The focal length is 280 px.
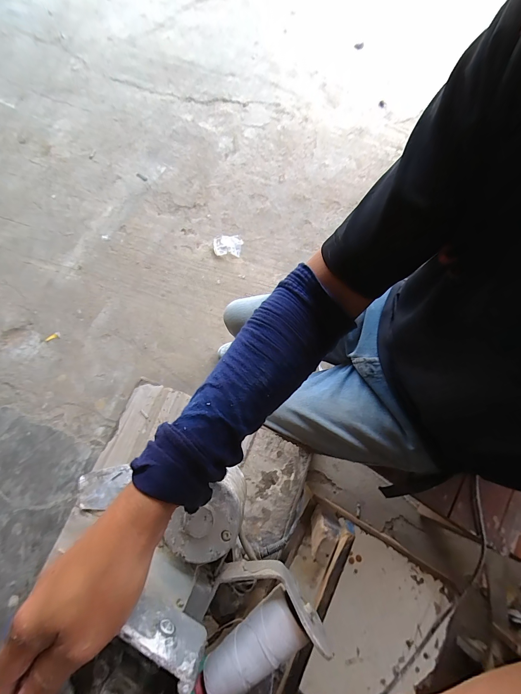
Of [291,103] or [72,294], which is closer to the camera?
[72,294]

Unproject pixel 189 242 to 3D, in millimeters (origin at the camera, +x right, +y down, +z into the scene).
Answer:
(-298, -436, 1176)

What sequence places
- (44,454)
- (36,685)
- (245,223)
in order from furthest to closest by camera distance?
(245,223)
(44,454)
(36,685)

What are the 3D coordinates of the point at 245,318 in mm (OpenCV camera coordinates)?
(-31, -56, 565)

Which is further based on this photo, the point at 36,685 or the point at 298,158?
the point at 298,158

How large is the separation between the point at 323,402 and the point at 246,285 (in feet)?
2.434

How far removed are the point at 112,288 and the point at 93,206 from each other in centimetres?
40.9

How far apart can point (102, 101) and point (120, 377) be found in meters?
1.348

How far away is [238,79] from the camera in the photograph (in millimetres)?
1408

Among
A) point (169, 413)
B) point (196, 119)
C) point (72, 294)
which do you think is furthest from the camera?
point (196, 119)

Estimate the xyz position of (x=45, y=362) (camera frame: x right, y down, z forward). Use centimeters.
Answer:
(-78.4, 5.9, 101.6)

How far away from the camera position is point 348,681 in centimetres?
53.9

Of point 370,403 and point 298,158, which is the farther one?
point 298,158

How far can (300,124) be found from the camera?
134.5 cm

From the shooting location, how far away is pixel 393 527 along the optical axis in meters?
0.889

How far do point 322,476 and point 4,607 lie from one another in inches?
39.69

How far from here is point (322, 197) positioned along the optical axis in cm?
124.0

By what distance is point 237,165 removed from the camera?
1289 mm

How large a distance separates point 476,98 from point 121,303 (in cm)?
113.8

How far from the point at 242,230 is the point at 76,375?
2.837 ft

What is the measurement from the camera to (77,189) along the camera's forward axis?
3.907 feet

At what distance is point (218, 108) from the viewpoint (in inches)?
53.31

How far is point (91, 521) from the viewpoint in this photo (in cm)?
46.1
